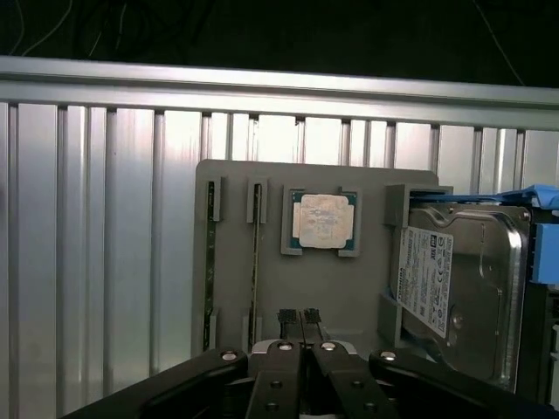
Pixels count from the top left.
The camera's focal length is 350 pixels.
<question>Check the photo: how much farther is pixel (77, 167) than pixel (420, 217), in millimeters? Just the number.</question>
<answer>45</answer>
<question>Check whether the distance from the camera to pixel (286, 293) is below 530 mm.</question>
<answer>yes</answer>
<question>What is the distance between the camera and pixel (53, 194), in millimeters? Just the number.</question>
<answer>286</answer>
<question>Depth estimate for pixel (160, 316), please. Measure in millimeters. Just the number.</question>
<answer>294</answer>
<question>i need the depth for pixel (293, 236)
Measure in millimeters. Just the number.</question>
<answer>278</answer>
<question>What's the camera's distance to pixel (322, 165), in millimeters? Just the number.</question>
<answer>291</answer>
